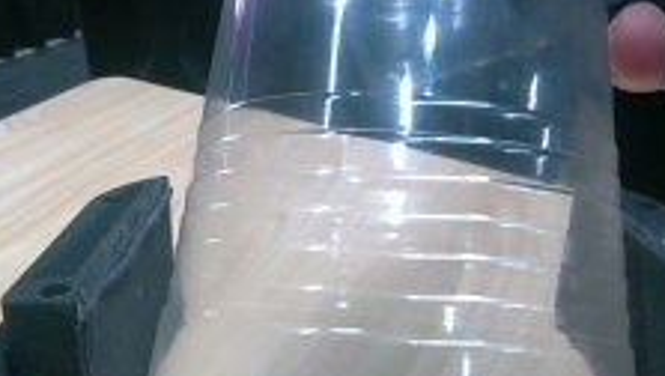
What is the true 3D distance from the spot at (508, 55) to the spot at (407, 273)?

3cm

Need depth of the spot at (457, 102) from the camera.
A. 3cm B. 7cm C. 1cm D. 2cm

B.

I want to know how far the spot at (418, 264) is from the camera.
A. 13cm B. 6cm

B.

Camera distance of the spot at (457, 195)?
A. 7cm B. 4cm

A.

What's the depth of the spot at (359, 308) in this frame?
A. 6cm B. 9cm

A.

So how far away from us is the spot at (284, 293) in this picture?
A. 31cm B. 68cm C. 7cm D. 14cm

C.

